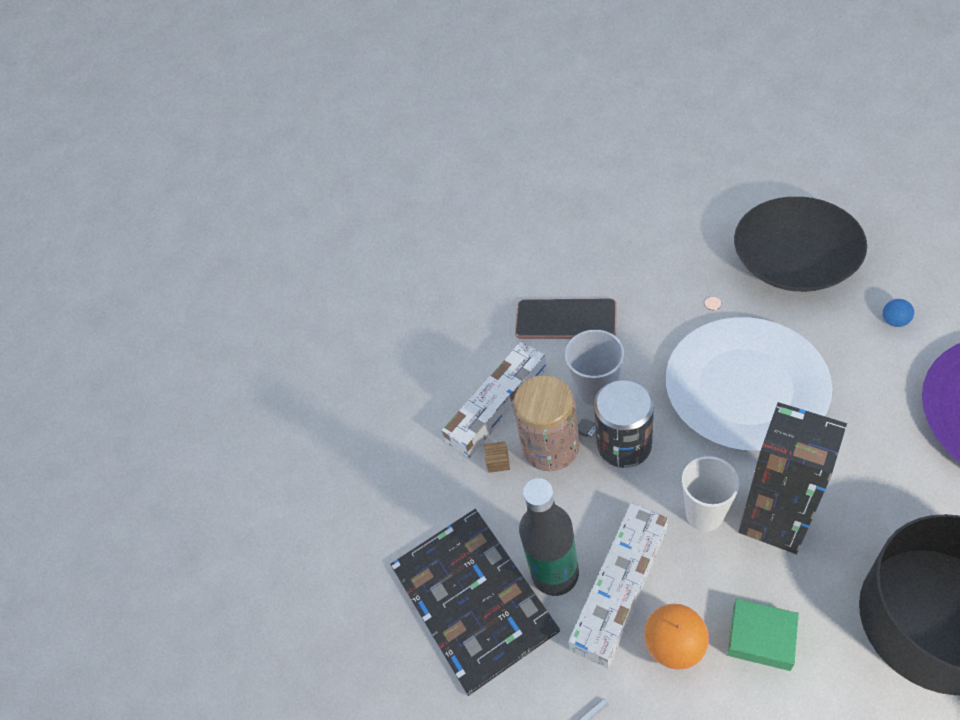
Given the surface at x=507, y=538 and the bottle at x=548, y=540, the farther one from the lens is the surface at x=507, y=538.
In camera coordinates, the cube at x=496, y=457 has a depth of one thousand ninety millimetres.
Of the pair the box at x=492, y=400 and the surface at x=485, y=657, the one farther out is the box at x=492, y=400.
